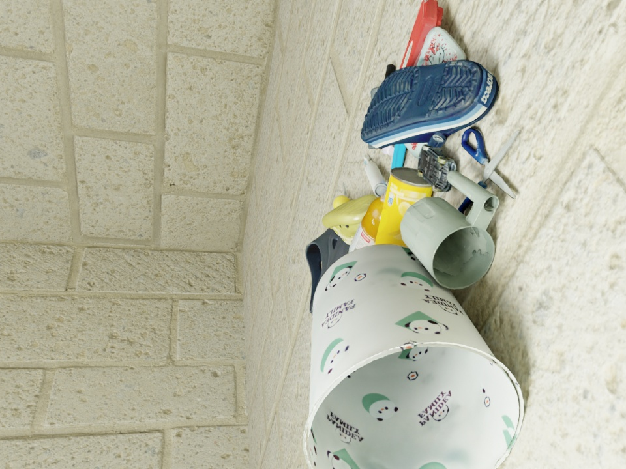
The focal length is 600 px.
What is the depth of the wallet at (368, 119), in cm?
115.7
